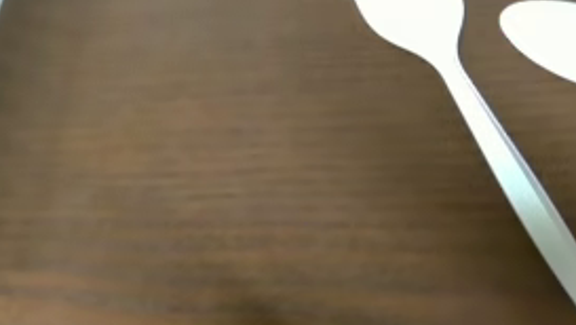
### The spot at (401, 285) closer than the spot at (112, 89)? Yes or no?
Yes

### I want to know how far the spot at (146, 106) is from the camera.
24.2 centimetres

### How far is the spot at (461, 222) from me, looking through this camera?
20.8 centimetres

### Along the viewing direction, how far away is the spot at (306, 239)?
20.9 centimetres

